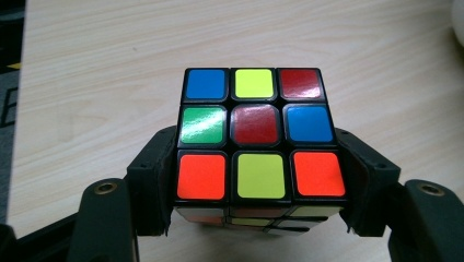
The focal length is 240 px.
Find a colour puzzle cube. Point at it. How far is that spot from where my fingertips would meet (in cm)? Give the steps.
Where the fingertips would meet: pixel (252, 146), depth ≈ 11.4 cm
Colour puzzle cube: pixel (259, 177), depth ≈ 6.9 cm
Forward = object depth − fingertip depth = 6.9 − 11.4 = -4.5 cm
Right of the fingertips ≈ -0.2 cm
Down from the fingertips ≈ 0.6 cm
Distance = √(forward² + right² + down²) = √((-4.5)² + (-0.2)² + 0.6²) = 4.5 cm
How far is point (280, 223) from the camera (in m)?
0.085
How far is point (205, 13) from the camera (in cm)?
23.4
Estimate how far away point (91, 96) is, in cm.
17.8
